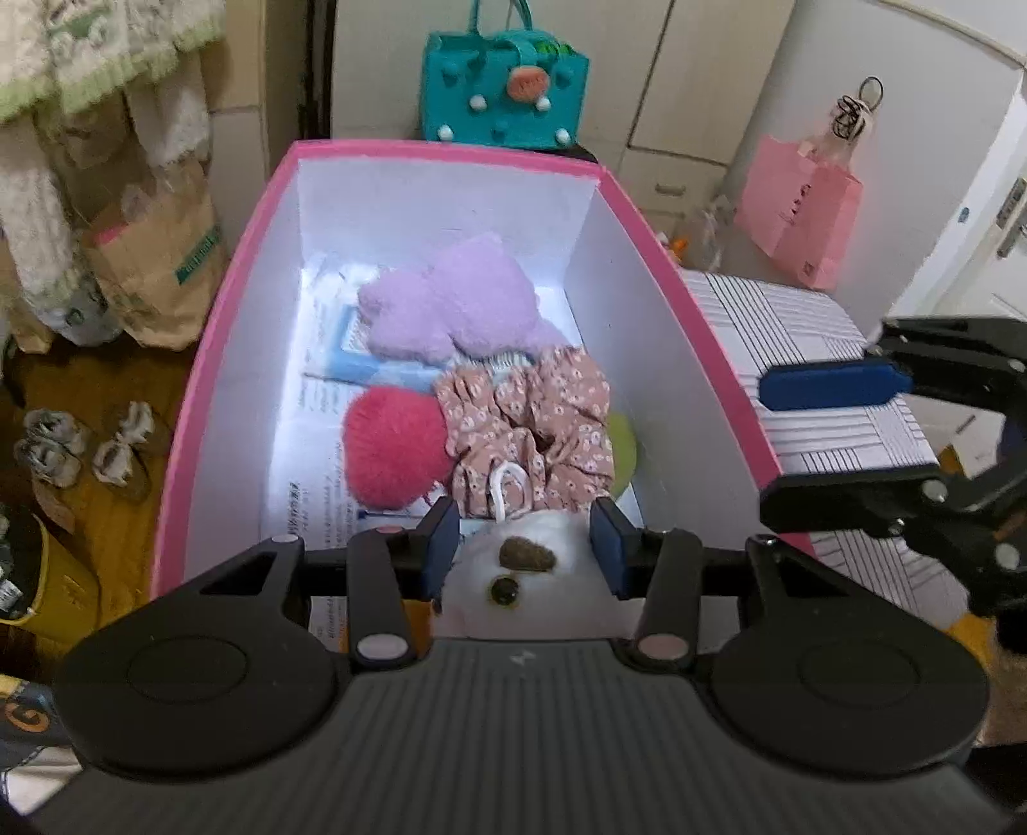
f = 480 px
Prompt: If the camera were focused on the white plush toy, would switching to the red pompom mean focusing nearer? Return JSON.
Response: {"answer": "no"}

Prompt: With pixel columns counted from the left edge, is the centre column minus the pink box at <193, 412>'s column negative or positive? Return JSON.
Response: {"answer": "positive"}

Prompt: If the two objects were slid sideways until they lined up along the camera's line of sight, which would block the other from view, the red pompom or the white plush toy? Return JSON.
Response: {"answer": "the white plush toy"}

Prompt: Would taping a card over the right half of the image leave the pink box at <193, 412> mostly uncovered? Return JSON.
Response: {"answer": "yes"}

